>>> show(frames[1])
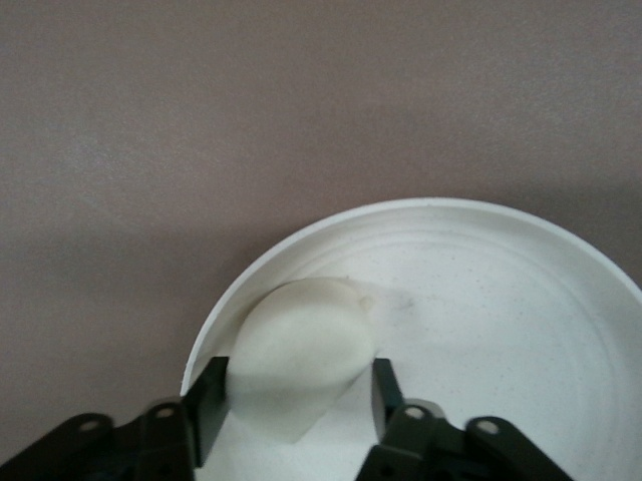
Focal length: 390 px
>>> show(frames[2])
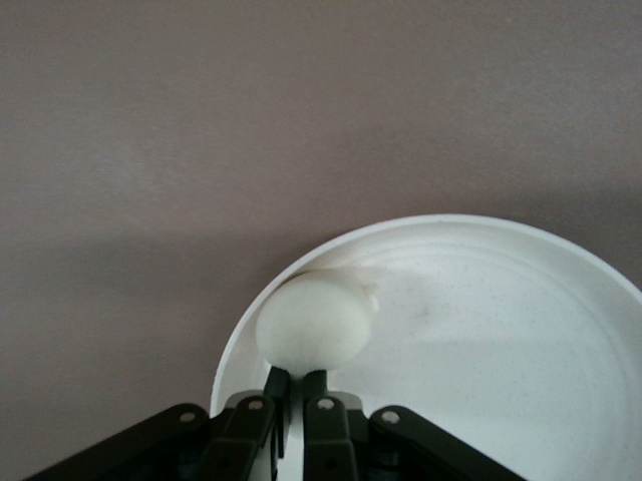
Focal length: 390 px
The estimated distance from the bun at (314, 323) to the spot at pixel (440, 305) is 6.1 cm.
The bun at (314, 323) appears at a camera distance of 14.4 cm.
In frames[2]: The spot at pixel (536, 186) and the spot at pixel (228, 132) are 13.5 cm apart.
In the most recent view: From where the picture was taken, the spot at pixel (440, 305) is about 17.1 cm away.
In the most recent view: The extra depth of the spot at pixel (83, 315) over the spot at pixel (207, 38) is 2.8 cm.
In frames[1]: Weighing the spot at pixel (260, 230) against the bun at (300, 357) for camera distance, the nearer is the bun at (300, 357).
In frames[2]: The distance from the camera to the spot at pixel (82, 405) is 20.5 cm.
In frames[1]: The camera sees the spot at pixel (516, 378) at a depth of 16.8 cm.
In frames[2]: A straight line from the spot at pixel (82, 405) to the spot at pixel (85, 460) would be 13.7 cm long.
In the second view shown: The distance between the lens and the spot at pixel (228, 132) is 17.4 cm.
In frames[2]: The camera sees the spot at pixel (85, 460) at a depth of 9.3 cm.
